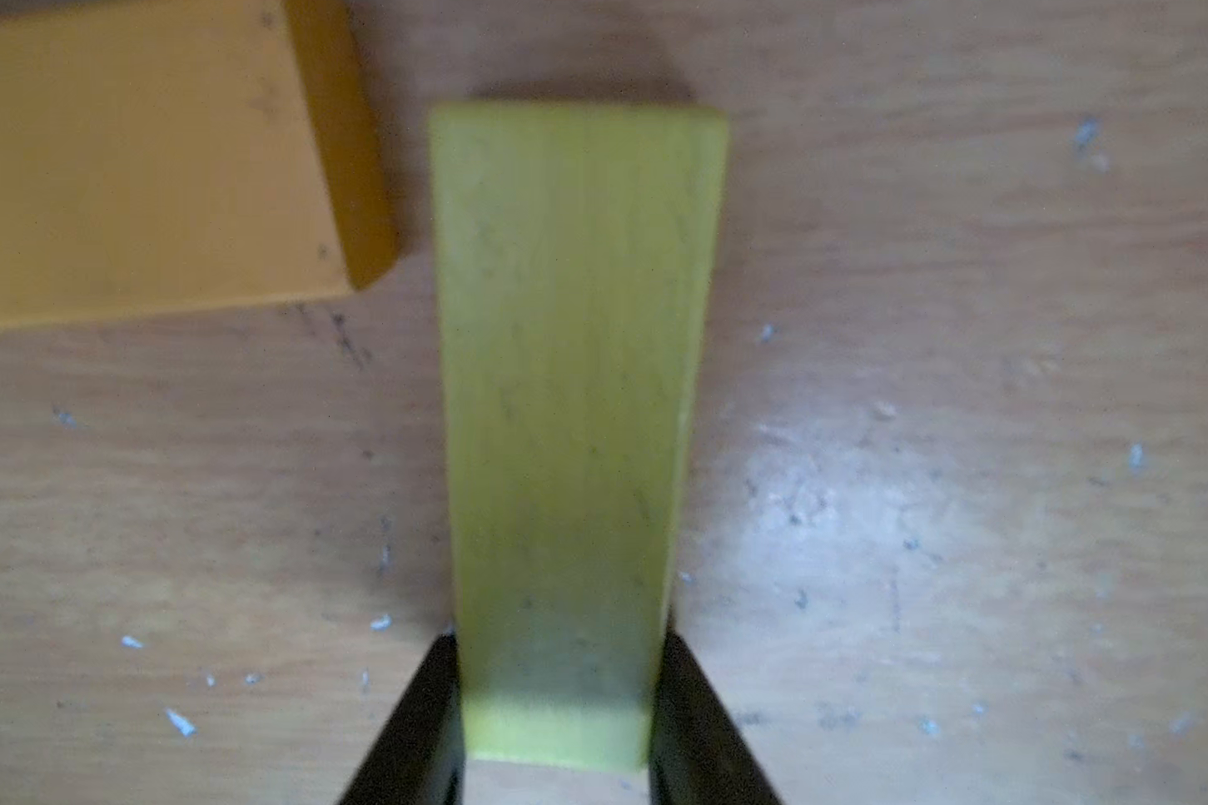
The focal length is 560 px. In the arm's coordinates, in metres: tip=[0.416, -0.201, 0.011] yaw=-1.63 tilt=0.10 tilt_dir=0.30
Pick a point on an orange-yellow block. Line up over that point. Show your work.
Orange-yellow block: at (121, 158)
Going straight down, the gripper lands at: (549, 663)
Gap right in the picture ≈ -0.043 m
Gap up in the picture ≈ 0.079 m
Picture right, in the arm's axes = (cos(yaw), sin(yaw)) = (cos(-1.63), sin(-1.63)) = (-0.059, -0.998)
Picture up, in the arm's axes = (-sin(yaw), cos(yaw)) = (0.998, -0.059)
Move = gap right * picture right + gap up * picture up = -0.043 * (-0.059, -0.998) + 0.079 * (0.998, -0.059) = (0.081, 0.038) m
New position = tip + move = (0.416, -0.201) + (0.081, 0.038) = (0.497, -0.163) m
Length of the move = sqrt(0.081^2 + 0.038^2) = 0.089 m
Lined up to begin with (within 0.02 m)? 0.089 >= 0.02, so no
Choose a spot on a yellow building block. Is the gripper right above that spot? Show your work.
Yellow building block: at (565, 602)
Going straight down, the gripper lands at: (549, 663)
Gap right in the picture ≈ 0.003 m
Gap up in the picture ≈ 0.024 m
Picture right, in the arm's axes = (cos(yaw), sin(yaw)) = (cos(-1.63), sin(-1.63)) = (-0.059, -0.998)
Picture up, in the arm's axes = (-sin(yaw), cos(yaw)) = (0.998, -0.059)
Move = gap right * picture right + gap up * picture up = 0.003 * (-0.059, -0.998) + 0.024 * (0.998, -0.059) = (0.024, -0.004) m
New position = tip + move = (0.416, -0.201) + (0.024, -0.004) = (0.440, -0.205) m
Length of the move = sqrt(0.024^2 + (-0.004)^2) = 0.024 m
Lined up (within 0.02 m)? 0.024 >= 0.02, so no
